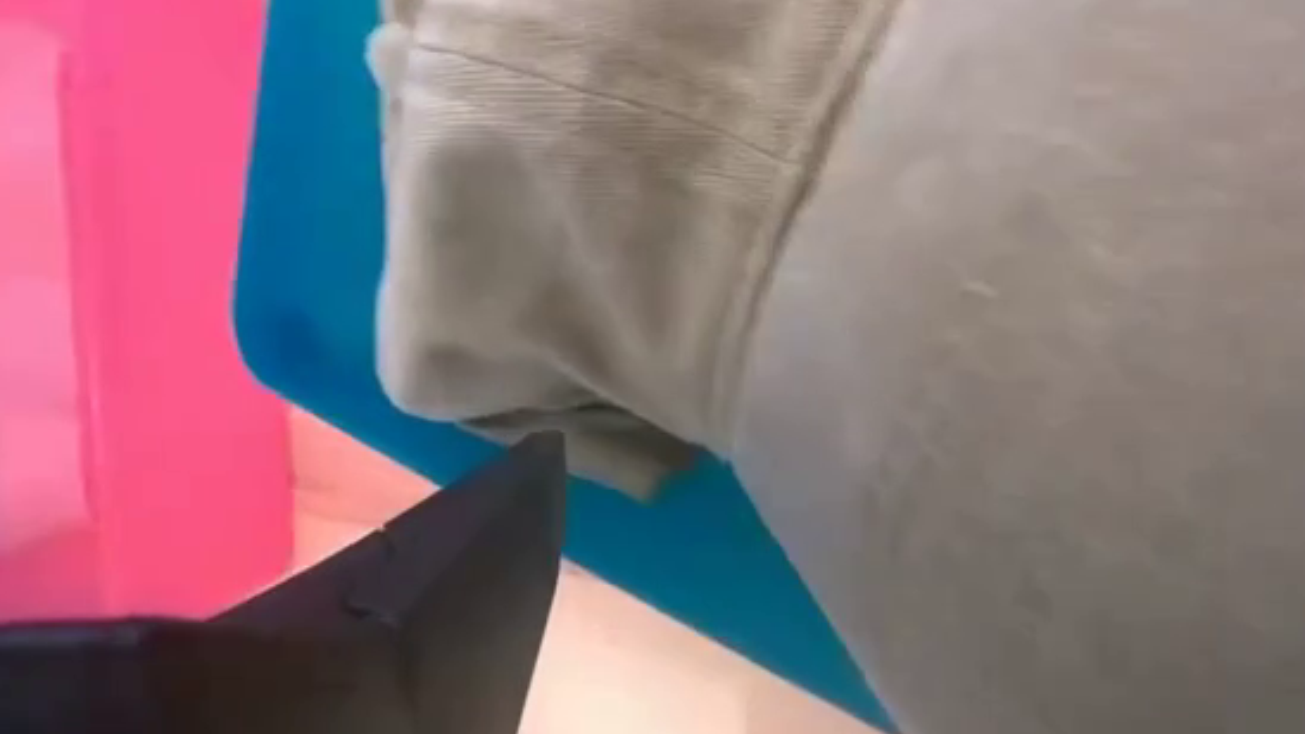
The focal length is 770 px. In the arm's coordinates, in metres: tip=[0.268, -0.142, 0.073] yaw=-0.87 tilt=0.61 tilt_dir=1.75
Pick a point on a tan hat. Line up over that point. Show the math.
Tan hat: at (932, 257)
Spot straight below the gripper: (760, 464)
Gap right in the image ≈ 0.026 m
Gap up in the image ≈ 0.029 m
Image right, in the arm's axes = (cos(yaw), sin(yaw)) = (cos(-0.87), sin(-0.87)) = (0.645, -0.764)
Image up, in the arm's axes = (-sin(yaw), cos(yaw)) = (0.764, 0.645)
Move = gap right × image right + gap up × image up = 0.026 × (0.645, -0.764) + 0.029 × (0.764, 0.645) = (0.039, -0.001) m
Goal = tip + move = (0.268, -0.142) + (0.039, -0.001) = (0.307, -0.143) m
Length of the move = √(0.039² + (-0.001)²) = 0.039 m
Lined up before moving (within 0.02 m)? 0.039 ≥ 0.02, so no
